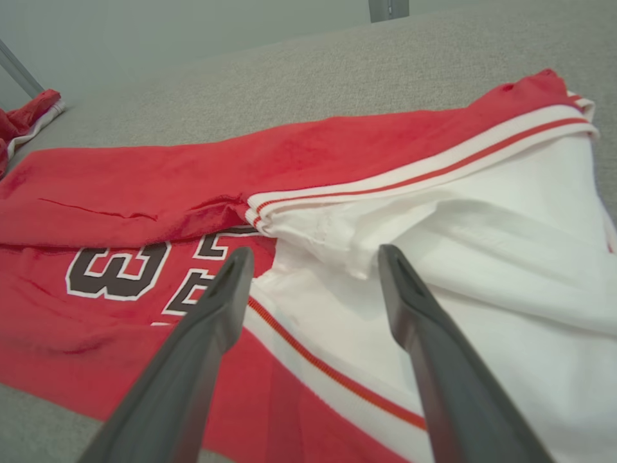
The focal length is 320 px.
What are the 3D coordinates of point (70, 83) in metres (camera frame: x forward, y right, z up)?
(0.874, -0.681, 0.425)

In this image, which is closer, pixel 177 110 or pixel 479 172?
pixel 479 172

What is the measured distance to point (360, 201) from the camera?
0.14 meters

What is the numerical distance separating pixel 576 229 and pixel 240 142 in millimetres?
188

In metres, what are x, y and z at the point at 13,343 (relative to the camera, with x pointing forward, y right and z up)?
(0.176, -0.171, -0.065)

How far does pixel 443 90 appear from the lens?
8.34 inches

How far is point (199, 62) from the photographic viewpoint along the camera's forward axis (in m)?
0.41

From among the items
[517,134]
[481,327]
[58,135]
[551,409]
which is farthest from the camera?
[58,135]

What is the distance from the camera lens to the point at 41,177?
25.0cm

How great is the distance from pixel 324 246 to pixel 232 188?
88mm

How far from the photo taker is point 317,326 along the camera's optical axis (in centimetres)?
12.9

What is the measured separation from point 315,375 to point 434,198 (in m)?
0.08

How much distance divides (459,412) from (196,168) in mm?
205

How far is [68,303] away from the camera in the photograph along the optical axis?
0.19m

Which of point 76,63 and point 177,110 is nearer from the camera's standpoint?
point 177,110

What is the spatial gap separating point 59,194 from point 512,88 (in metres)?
0.30

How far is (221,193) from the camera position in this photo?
18.8cm

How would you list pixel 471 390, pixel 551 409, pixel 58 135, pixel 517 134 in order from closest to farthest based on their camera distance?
pixel 471 390 < pixel 551 409 < pixel 517 134 < pixel 58 135

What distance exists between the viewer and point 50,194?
232mm

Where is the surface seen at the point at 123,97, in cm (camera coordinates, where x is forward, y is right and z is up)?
(40.1, -23.9, 17.4)

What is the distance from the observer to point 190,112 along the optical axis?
29.9 centimetres

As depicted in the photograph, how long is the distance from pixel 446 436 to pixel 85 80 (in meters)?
1.13

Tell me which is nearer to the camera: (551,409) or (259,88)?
(551,409)
